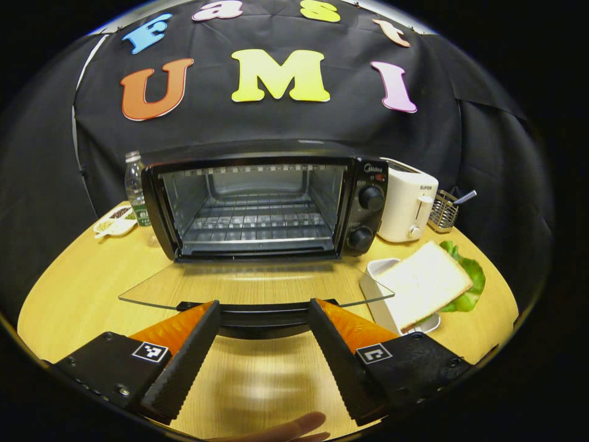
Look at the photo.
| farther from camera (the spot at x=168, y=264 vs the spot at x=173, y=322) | the spot at x=168, y=264 |
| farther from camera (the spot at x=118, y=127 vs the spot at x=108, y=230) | the spot at x=118, y=127 |
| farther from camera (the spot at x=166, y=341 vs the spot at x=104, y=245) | the spot at x=104, y=245 |
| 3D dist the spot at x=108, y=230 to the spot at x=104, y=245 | 5.5 cm |
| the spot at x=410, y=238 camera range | 36.4 cm |
